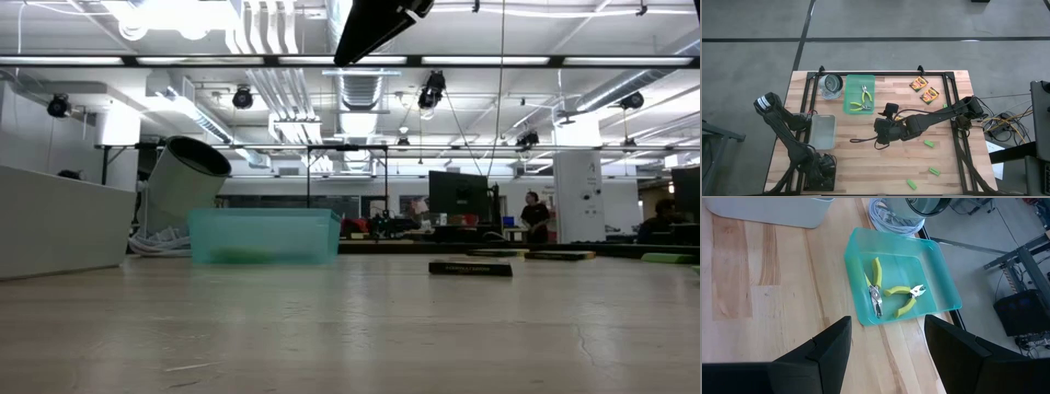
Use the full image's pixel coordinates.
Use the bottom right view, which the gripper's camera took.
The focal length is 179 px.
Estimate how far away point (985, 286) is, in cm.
252.1
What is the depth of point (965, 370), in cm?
7.2
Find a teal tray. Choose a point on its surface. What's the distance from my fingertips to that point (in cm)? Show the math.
Where the fingertips would meet: at (892, 325), depth ~ 10.9 cm
Teal tray: at (941, 296), depth ~ 46.7 cm
Forward = object depth - fingertip depth = 46.7 - 10.9 = 35.8 cm
Right of the fingertips ~ 16.3 cm
Down from the fingertips ~ -1.5 cm
Total distance = sqrt(forward**2 + right**2 + down**2) = sqrt(35.8**2 + 16.3**2 + (-1.5)**2) = 39.4 cm
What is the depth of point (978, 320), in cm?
210.7
